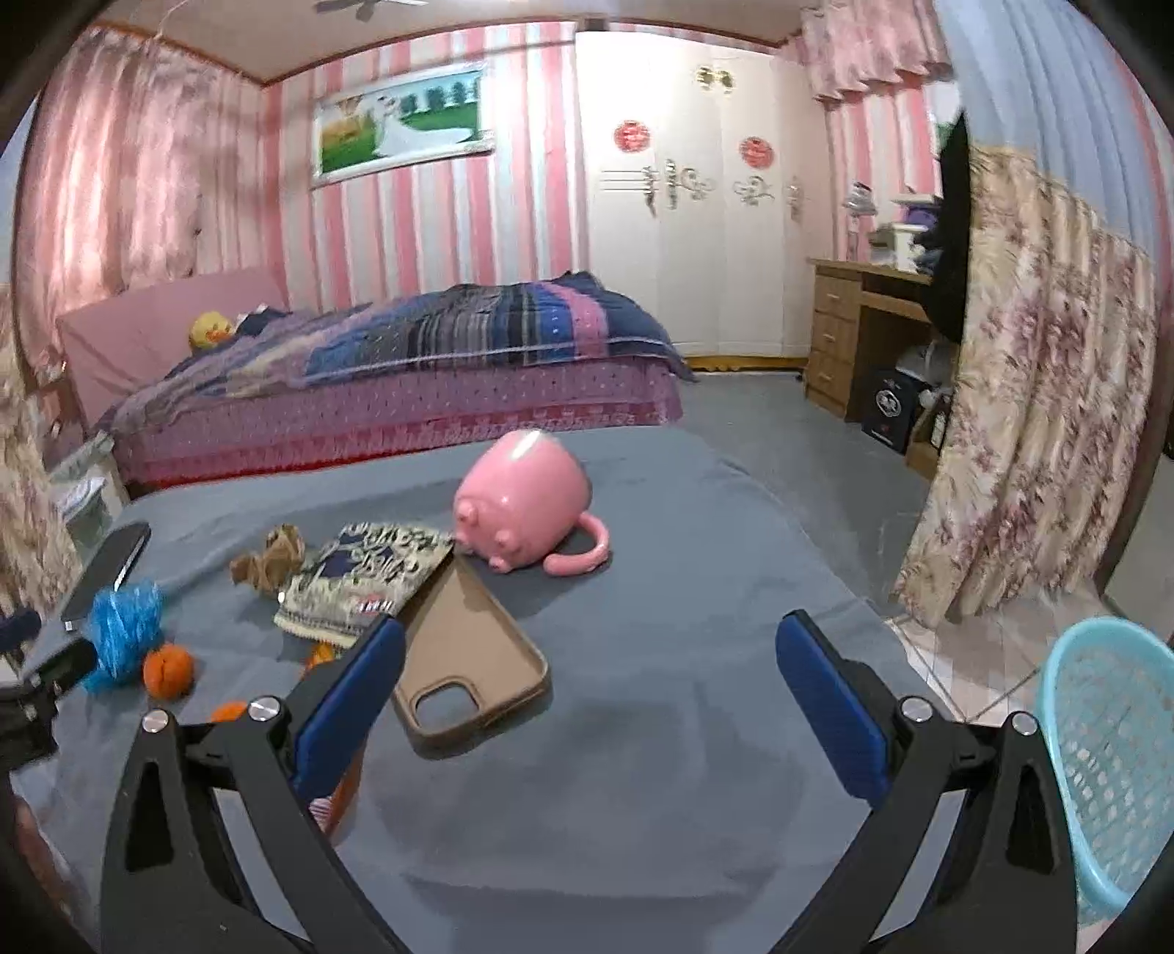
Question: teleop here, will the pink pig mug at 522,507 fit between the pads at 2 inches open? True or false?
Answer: false

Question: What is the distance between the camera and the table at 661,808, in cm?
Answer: 14.7 centimetres

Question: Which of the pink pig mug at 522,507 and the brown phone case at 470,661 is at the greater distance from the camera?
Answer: the pink pig mug

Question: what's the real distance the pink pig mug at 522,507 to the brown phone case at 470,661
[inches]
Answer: 3.7 inches

